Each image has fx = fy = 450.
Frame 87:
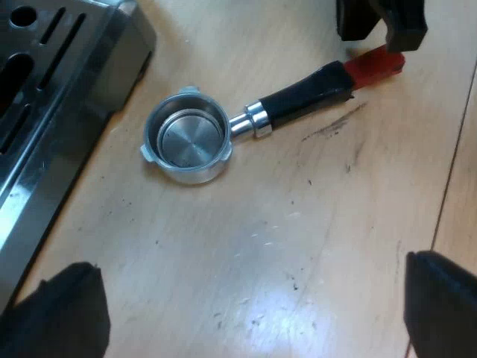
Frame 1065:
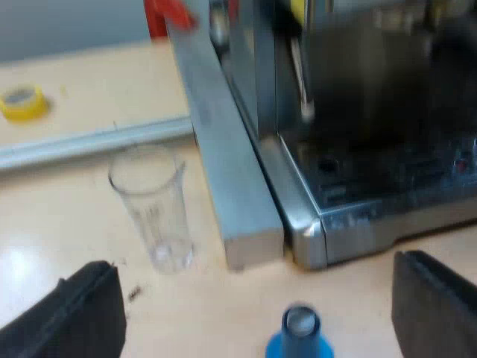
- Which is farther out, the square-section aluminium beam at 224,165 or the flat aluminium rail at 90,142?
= flat aluminium rail
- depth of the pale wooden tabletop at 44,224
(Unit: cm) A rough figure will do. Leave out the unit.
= 45
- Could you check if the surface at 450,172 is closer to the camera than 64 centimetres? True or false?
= True.
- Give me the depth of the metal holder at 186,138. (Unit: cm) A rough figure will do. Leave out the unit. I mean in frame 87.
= 33
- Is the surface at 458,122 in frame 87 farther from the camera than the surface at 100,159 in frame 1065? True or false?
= False.
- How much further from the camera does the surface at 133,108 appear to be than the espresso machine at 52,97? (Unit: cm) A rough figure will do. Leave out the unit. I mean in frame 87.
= 6
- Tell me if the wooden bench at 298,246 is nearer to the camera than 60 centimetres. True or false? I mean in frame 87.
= True.
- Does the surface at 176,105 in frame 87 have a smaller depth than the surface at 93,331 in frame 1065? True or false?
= False.
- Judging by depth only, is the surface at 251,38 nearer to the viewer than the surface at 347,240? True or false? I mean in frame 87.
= False.
